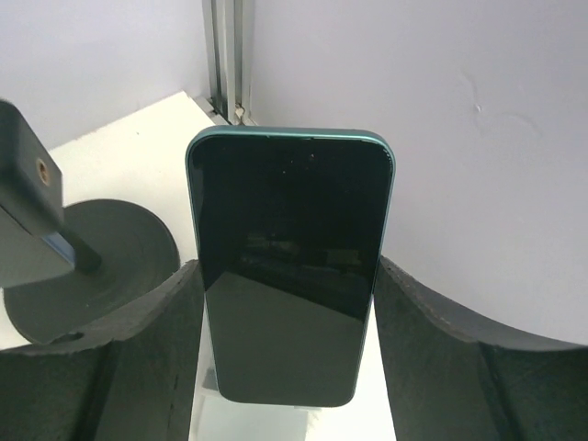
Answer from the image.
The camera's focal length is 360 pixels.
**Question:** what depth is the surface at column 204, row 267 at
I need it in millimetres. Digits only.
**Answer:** 140

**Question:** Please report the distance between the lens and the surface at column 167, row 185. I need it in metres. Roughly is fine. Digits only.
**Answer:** 0.30

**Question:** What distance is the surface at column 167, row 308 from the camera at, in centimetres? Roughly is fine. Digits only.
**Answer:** 9

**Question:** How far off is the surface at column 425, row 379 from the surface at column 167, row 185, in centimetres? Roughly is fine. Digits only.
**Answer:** 26

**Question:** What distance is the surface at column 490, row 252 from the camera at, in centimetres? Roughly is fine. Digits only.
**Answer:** 24

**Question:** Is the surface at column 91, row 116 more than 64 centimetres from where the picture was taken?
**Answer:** No

